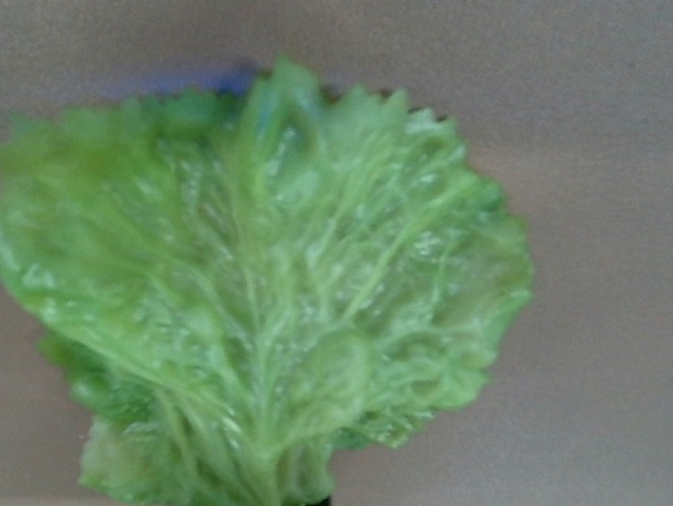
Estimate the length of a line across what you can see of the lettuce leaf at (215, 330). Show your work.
Actual size ≈ 11.4 cm
Edges: (82, 463), (434, 113)
Size in the image = √((434 − 82)² + (463 − 113)²) = 496 px
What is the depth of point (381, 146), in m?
0.10
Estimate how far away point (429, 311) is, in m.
0.12
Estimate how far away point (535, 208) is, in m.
0.12
